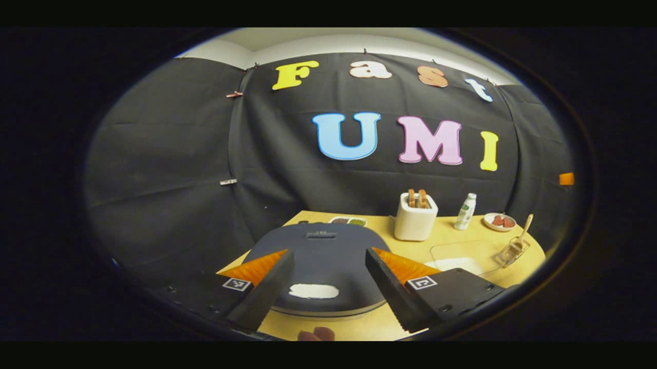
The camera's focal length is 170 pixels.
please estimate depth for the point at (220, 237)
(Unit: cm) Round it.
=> 85 cm
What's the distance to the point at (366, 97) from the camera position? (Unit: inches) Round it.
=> 26 in
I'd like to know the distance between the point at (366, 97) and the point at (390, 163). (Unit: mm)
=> 398 mm
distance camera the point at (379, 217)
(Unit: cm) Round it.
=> 79 cm
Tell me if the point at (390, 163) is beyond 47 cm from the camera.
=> yes
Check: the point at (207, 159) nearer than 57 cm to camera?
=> no
